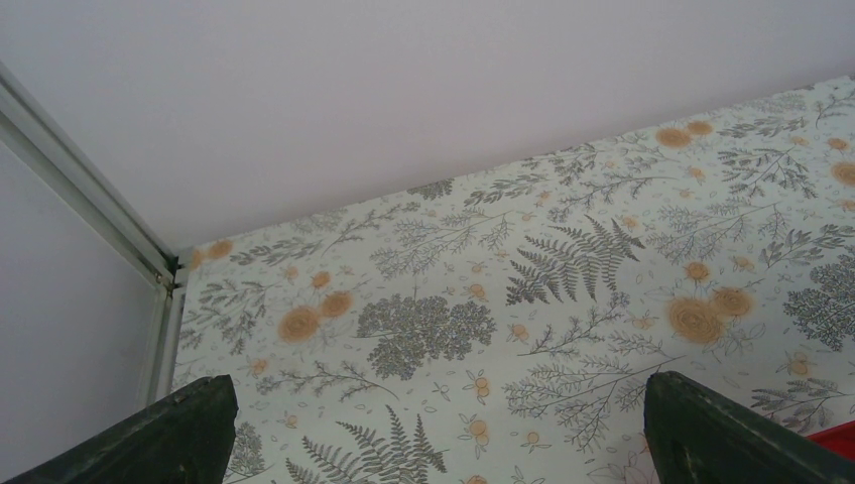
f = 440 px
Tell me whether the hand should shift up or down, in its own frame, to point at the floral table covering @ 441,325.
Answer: down
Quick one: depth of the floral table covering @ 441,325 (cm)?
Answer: 40.9 cm
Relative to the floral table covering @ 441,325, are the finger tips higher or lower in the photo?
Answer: lower
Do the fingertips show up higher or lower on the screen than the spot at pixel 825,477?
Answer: higher
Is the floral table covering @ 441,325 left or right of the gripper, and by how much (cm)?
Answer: 0.6 cm right
